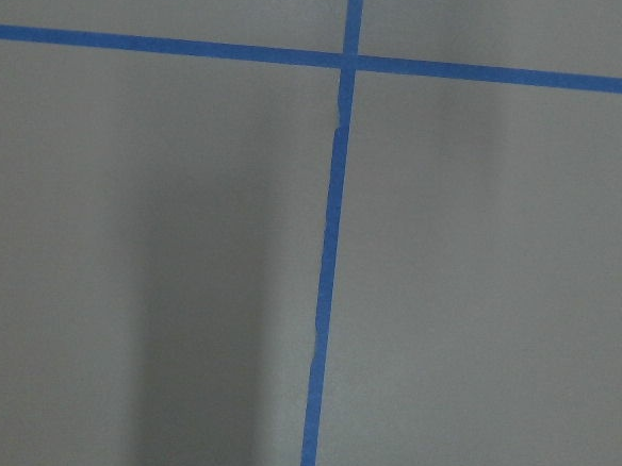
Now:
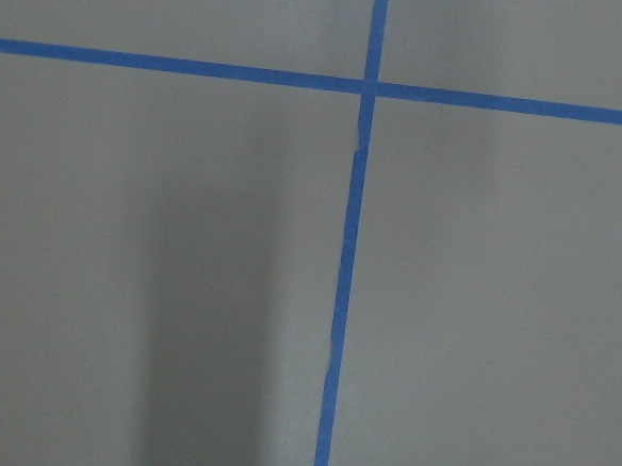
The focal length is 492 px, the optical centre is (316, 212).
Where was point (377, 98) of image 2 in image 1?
[358, 72]
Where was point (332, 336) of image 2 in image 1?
[317, 324]
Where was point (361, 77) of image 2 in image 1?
[340, 50]
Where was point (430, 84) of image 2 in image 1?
[413, 56]
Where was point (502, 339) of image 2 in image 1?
[494, 323]
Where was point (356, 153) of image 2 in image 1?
[336, 132]
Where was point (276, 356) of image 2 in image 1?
[259, 346]
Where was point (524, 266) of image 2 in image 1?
[516, 246]
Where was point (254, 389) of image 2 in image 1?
[237, 380]
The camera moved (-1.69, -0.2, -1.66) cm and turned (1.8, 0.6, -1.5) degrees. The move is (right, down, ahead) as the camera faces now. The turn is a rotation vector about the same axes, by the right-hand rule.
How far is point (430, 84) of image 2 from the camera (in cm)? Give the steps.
Same point in image 1: (413, 56)
Lens distortion: small
Without the rotation = (413, 56) rotated by (-1.8, -0.6, 1.5) degrees = (411, 76)
Parallax in x = 411 − 430 = -19 px
Pixels from centre = 411 − 316 = 95 px
Depth = (focal length × move right − pixels from centre × move ahead) ÷ parallax = (492 × (-1.69) − 95 × (-1.66)) ÷ (-19) = (-831.48 − (-157.7)) ÷ (-19) = -673.78 ÷ (-19) = 35.5 cm
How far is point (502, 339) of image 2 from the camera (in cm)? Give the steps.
Same point in image 1: (494, 323)
Lens distortion: small
Without the rotation = (494, 323) rotated by (-1.8, -0.6, 1.5) degrees = (486, 344)
Parallax in x = 486 − 502 = -16 px
Pixels from centre = 486 − 316 = 170 px
Depth = (focal length × move right − pixels from centre × move ahead) ÷ parallax = (492 × (-1.69) − 170 × (-1.66)) ÷ (-16) = (-831.48 − (-282.2)) ÷ (-16) = -549.28 ÷ (-16) = 34.3 cm
